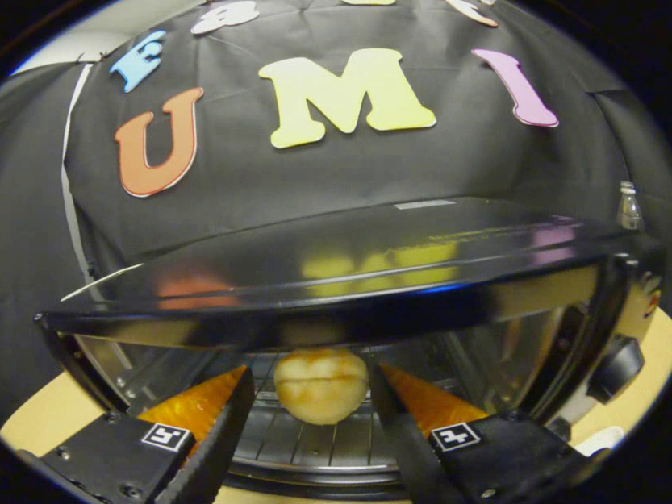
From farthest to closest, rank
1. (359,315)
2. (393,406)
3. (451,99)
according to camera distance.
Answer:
(451,99) → (393,406) → (359,315)

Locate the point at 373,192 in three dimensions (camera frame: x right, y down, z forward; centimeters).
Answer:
(7.4, -13.0, 48.3)

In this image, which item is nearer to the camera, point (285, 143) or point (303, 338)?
point (303, 338)

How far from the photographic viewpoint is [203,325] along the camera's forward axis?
0.074 metres

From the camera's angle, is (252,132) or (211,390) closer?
(211,390)

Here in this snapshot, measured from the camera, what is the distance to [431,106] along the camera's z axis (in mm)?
446

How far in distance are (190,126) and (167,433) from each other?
0.641 meters

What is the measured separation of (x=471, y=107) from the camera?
0.429m

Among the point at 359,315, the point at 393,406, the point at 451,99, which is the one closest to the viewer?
the point at 359,315

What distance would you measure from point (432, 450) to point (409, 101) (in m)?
0.599

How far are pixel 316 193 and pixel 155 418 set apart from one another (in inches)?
18.46

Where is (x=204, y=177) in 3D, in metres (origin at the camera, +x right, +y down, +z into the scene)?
(-0.280, -0.191, 0.489)

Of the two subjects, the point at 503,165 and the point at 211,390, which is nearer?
the point at 211,390

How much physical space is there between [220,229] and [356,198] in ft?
0.953

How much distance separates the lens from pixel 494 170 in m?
0.452

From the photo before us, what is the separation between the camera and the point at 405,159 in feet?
1.536

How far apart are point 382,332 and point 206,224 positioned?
1.759 ft

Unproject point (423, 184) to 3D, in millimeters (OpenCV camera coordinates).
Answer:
(175, -152, 475)

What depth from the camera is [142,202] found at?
1.648 ft

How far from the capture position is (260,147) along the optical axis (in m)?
0.475

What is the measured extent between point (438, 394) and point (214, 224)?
533mm

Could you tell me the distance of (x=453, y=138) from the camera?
451mm

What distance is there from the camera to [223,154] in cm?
47.9
